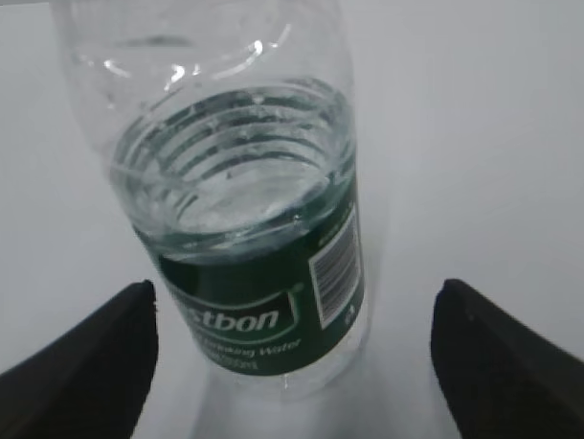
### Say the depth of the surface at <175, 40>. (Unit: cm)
35.9 cm

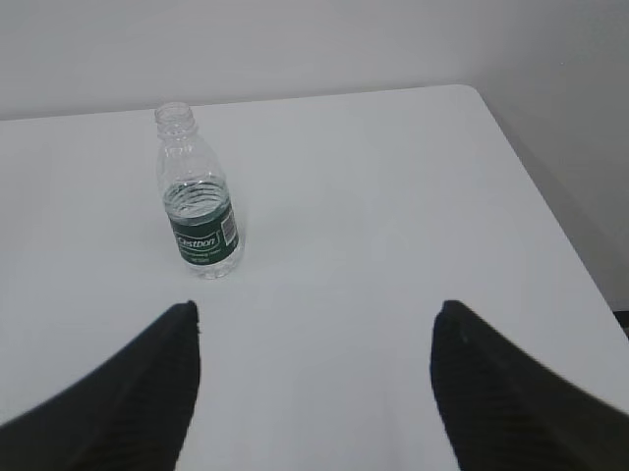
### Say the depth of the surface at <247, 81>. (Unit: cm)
72.4 cm

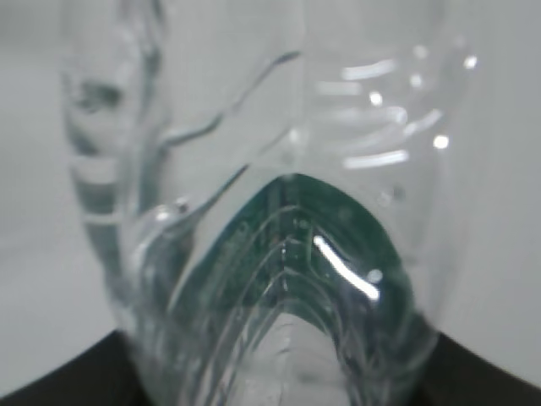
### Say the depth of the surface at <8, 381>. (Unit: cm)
21.6 cm

